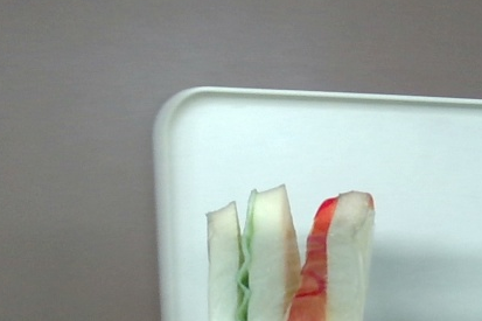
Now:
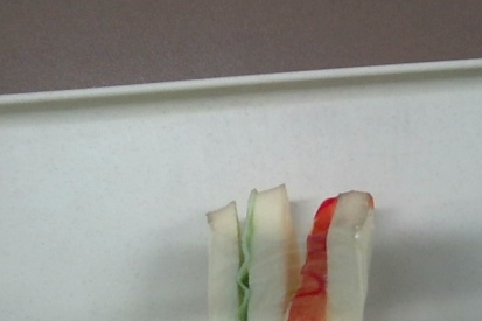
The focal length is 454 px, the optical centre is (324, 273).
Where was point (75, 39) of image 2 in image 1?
[310, 61]
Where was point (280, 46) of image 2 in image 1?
[423, 79]
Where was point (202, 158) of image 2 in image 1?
[368, 138]
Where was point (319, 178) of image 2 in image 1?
[432, 159]
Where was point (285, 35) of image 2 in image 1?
[427, 73]
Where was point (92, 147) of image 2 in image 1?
[308, 123]
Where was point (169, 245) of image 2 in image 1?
[340, 186]
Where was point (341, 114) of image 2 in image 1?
[451, 124]
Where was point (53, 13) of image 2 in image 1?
[301, 45]
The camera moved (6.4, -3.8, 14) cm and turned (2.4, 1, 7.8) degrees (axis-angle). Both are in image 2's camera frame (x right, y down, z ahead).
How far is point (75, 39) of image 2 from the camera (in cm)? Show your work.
Match in image 1: (310, 61)
Lens distortion: small
Corrected for the turn = (310, 61) rotated by (-2.4, -1, -7.8) degrees = (276, 88)
Disparity in x = 276 - 75 = 201 px
Pixels from centre = 276 - 324 = -48 px
Depth = (focal length * move right - pixels from centre * move ahead) / disparity = (454 * 6.4 - (-48) * 14) / 201 = (2905.6 - (-672)) / 201 = 3577.6 / 201 = 17.8 cm
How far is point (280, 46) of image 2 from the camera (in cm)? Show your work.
Match in image 1: (423, 79)
Lens distortion: small
Corrected for the turn = (423, 79) rotated by (-2.4, -1, -7.8) degrees = (388, 91)
Disparity in x = 388 - 280 = 108 px
Pixels from centre = 388 - 324 = 64 px
Depth = (focal length * move right - pixels from centre * move ahead) / disparity = (454 * 6.4 - 64 * 14) / 108 = (2905.6 - 896) / 108 = 2009.6 / 108 = 18.6 cm
